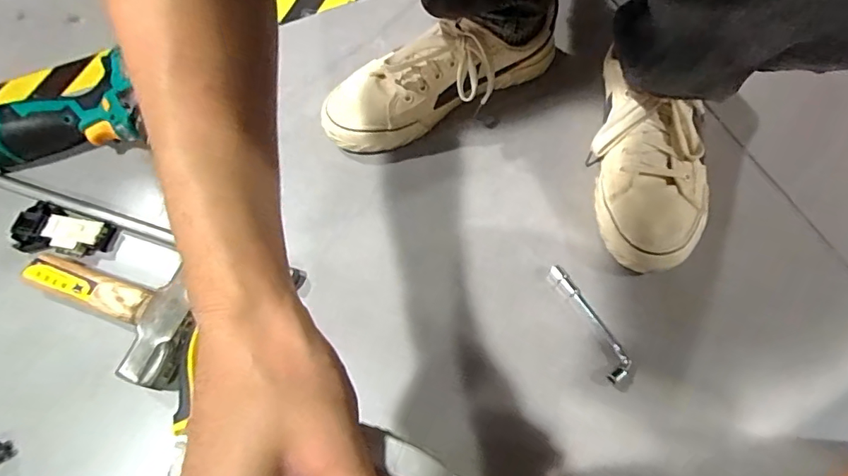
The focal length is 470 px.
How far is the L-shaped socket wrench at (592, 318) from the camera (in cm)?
41.8
